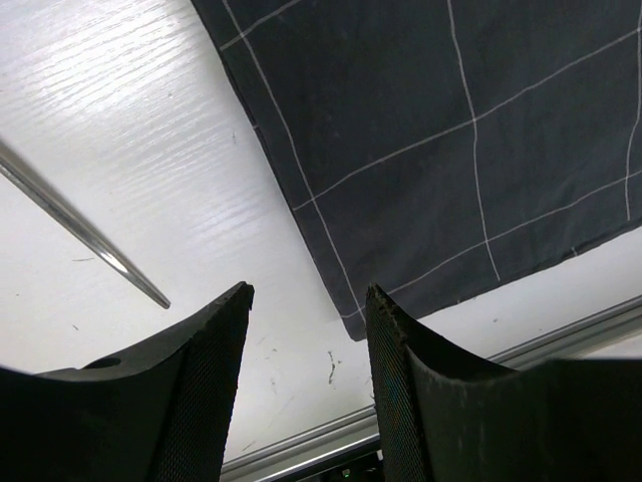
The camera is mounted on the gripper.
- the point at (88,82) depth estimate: 179 millimeters
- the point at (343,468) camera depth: 389 millimeters
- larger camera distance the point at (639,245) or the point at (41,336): The point at (639,245)
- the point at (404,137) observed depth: 213 millimeters
